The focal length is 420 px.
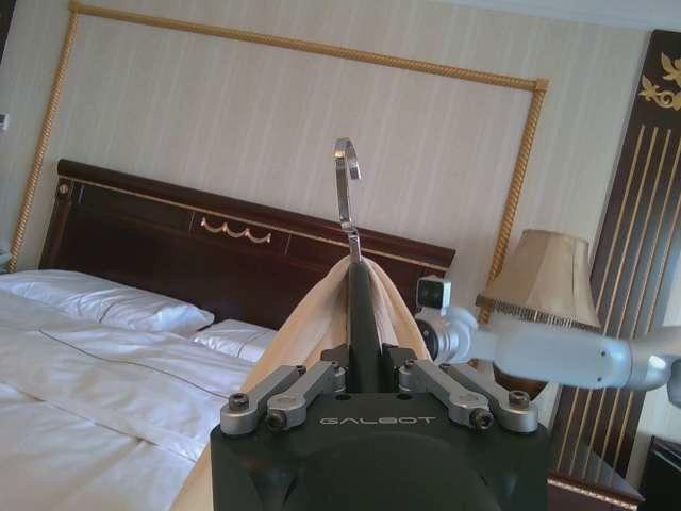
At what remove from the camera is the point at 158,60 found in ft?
6.84

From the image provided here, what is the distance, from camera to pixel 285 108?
1.97 meters

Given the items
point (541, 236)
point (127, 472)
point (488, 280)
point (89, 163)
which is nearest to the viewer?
point (127, 472)

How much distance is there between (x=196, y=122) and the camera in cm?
203.6

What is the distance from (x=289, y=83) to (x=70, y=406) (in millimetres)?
1629

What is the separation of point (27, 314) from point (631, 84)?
2.40 m

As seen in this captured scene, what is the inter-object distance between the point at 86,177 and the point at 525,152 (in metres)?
2.05

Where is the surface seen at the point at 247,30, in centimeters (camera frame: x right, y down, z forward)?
(-46.3, -112.0, 201.8)

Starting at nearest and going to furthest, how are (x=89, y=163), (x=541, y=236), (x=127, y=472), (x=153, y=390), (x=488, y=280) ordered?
(x=127, y=472) → (x=153, y=390) → (x=541, y=236) → (x=488, y=280) → (x=89, y=163)

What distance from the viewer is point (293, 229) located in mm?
1877

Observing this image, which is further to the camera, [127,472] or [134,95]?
[134,95]

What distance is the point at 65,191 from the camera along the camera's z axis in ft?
6.73

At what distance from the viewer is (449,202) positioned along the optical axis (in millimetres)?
1844

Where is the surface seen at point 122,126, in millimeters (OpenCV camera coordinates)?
(-1110, -682, 2098)

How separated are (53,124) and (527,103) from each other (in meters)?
2.33

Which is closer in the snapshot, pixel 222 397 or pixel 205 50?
pixel 222 397

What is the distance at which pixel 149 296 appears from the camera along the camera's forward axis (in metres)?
1.85

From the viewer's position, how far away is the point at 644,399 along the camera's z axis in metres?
1.70

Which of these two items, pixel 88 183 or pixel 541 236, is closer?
pixel 541 236

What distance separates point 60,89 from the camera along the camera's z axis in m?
2.16

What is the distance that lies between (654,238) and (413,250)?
988 millimetres

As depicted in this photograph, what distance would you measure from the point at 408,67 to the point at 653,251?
1.31 metres

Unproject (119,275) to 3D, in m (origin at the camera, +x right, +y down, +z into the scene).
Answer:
(-1.078, 0.067, 2.014)
